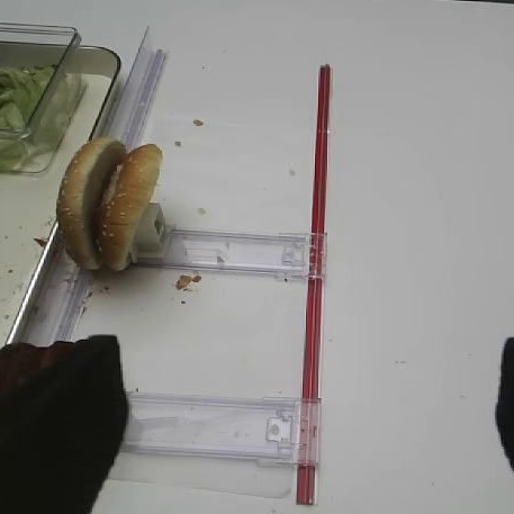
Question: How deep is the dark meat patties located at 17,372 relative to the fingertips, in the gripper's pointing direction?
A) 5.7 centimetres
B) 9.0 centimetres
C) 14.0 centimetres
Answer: C)

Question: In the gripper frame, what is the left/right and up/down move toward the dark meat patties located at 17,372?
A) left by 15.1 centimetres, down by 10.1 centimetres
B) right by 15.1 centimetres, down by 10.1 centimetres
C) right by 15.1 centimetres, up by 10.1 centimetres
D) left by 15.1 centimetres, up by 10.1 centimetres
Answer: A)

